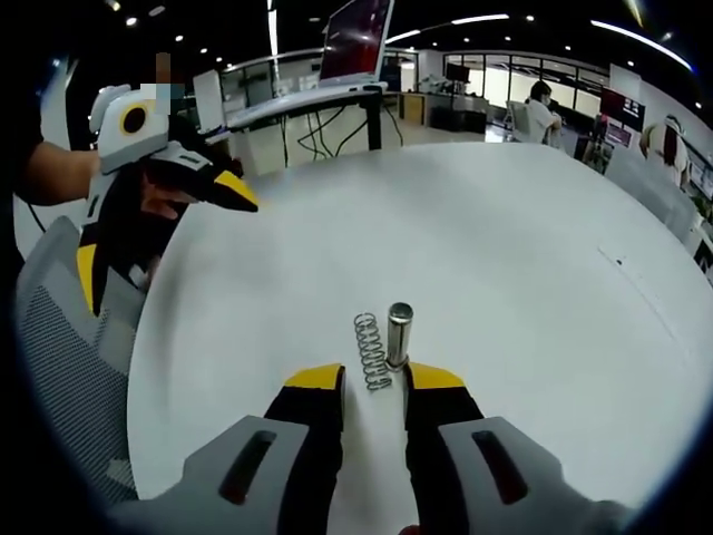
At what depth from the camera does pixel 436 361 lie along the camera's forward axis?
0.140m

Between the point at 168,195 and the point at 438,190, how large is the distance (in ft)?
1.131

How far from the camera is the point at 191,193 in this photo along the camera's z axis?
16.1 centimetres

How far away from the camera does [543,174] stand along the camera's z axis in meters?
0.400

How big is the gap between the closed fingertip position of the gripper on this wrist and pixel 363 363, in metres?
0.018

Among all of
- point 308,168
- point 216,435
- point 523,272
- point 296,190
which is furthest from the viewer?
point 308,168

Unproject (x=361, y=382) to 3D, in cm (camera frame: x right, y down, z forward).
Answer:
(-0.3, 7.4, 13.3)

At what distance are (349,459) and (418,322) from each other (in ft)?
0.344

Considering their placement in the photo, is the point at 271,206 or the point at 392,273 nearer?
the point at 392,273

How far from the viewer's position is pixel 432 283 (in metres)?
0.191

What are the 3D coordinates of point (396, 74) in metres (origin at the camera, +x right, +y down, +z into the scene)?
(0.703, -4.430, 4.194)

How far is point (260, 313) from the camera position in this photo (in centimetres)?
17.7

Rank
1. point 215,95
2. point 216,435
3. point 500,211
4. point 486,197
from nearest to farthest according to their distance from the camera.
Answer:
point 216,435
point 500,211
point 486,197
point 215,95

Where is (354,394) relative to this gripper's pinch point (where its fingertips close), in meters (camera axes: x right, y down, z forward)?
(-0.011, 0.018, 0.002)

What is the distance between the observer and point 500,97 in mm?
3860

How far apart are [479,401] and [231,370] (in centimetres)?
16.9

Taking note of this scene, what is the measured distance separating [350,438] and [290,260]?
0.170m

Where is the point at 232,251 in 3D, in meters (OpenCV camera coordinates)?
(-0.156, -0.014, 0.245)

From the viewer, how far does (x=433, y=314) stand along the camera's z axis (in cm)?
16.8

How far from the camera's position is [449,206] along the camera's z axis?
286 millimetres

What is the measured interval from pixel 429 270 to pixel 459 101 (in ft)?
17.379

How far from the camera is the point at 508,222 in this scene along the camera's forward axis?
0.255 m

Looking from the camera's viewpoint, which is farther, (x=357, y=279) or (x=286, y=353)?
(x=357, y=279)

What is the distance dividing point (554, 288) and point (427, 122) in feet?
16.507

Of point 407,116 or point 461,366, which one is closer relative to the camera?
point 461,366

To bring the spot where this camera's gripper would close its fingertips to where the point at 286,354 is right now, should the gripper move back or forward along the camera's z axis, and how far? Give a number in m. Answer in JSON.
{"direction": "forward", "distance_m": 0.024}

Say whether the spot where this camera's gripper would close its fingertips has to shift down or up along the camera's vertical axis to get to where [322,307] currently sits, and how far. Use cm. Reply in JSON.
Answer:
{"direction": "up", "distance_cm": 2.8}
